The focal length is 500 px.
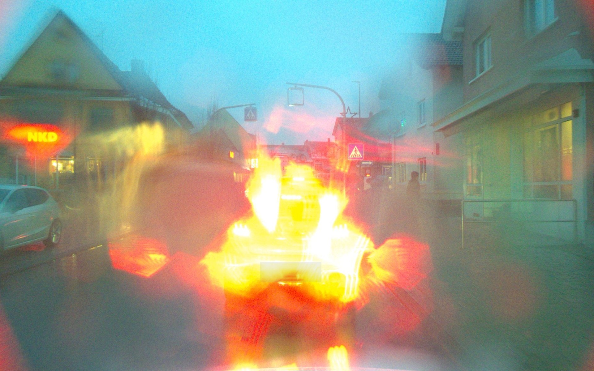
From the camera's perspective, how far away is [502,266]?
27.3 ft

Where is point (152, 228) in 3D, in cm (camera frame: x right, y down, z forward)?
(-518, 151, 1731)

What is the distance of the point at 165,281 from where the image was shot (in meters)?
7.59

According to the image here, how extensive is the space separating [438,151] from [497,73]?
795 centimetres

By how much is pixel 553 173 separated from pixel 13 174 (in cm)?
3486

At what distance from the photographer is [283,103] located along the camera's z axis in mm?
5956

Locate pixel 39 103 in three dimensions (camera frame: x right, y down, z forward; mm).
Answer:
(-18549, -5337, 35274)

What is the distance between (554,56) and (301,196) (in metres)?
8.45

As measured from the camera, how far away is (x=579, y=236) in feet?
34.6

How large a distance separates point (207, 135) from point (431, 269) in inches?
938

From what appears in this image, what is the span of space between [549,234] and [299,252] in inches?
327

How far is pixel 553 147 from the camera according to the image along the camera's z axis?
11955 mm

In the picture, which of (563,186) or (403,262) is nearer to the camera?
(403,262)

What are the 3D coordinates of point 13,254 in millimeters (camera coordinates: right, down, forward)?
(-5954, 1414, 10326)

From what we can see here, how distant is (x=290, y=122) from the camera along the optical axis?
19.7 ft

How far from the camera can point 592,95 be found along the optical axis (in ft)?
33.9

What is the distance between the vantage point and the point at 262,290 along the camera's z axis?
19.4ft

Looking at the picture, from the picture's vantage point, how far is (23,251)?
10657 mm

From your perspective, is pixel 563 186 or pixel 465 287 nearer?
pixel 465 287

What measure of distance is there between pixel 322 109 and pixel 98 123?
77.3 ft

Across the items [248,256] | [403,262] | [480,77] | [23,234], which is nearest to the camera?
[248,256]

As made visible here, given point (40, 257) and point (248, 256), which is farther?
point (40, 257)

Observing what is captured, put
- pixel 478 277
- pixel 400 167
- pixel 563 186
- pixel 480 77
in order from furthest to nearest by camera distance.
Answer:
pixel 400 167 → pixel 480 77 → pixel 563 186 → pixel 478 277
